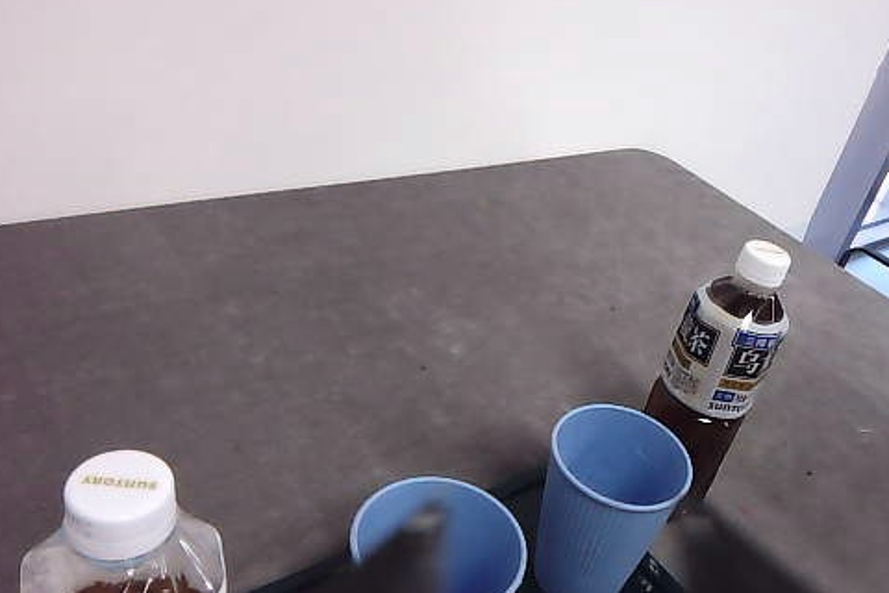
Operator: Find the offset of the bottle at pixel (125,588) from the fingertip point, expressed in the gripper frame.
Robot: left 13.7 cm, down 9.8 cm, forward 11.1 cm
